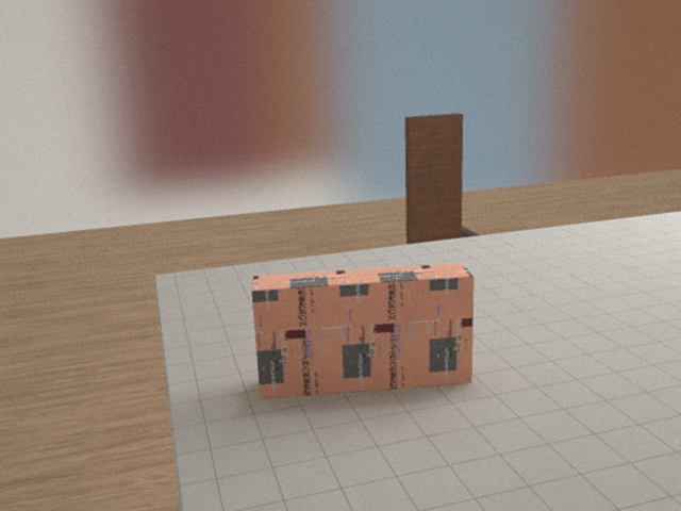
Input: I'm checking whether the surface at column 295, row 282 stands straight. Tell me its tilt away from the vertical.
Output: Around 89°
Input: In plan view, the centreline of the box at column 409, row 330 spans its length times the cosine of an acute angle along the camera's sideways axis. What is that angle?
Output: Around 5°
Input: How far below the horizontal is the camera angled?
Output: Around 17°
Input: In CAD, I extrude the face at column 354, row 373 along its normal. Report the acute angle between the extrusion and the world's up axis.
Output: Around 90°
